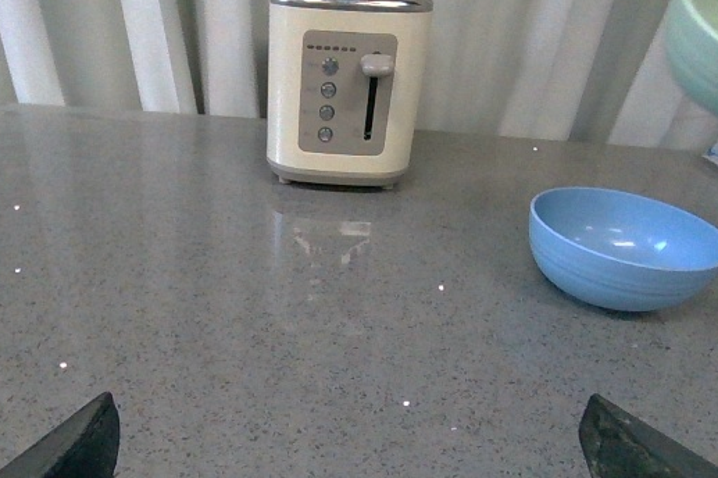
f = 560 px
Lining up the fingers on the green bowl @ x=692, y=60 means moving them 7 inches right and 1 inch up.
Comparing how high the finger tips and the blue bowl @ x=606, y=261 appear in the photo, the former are lower.
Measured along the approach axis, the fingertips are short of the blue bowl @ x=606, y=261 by 10 inches.
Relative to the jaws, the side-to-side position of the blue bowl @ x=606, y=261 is 8 inches right.
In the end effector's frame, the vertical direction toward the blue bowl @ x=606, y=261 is down.
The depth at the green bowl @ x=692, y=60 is 11 inches.
